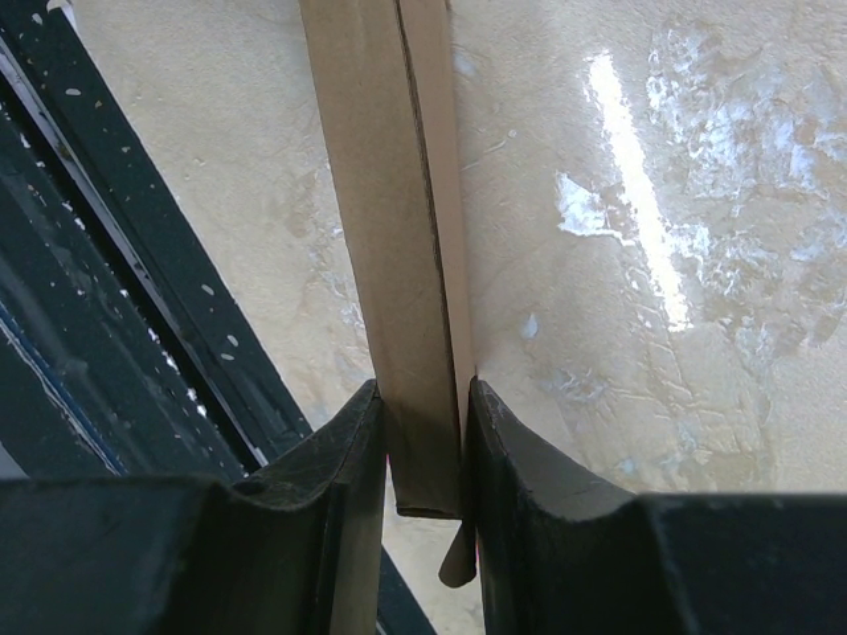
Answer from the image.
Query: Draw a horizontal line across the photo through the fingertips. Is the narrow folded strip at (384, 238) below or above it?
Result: Above.
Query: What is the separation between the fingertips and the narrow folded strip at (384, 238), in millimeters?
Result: 53mm.
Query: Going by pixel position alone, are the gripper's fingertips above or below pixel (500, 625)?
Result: Above.
